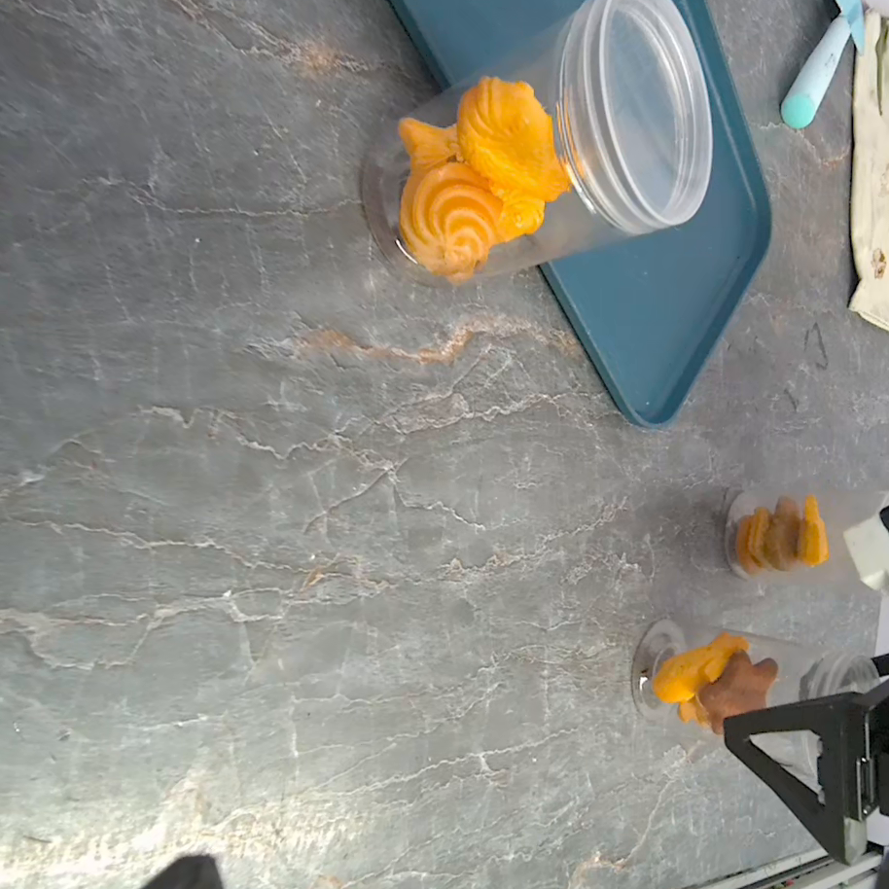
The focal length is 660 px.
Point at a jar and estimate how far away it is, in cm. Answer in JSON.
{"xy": [551, 159], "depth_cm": 20.9}
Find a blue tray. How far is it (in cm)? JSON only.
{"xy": [648, 293], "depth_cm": 38.5}
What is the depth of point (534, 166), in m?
0.221
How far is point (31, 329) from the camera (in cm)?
19.2
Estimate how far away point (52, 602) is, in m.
0.199
